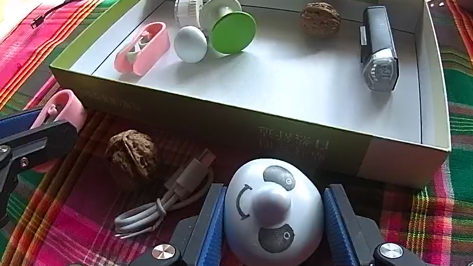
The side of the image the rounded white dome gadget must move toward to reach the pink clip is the left.
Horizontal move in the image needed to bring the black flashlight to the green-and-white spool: left.
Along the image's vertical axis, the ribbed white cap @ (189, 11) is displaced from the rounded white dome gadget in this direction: up.
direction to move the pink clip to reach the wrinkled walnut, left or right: right
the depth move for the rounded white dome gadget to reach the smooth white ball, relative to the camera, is farther
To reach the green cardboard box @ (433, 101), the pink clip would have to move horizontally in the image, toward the right.
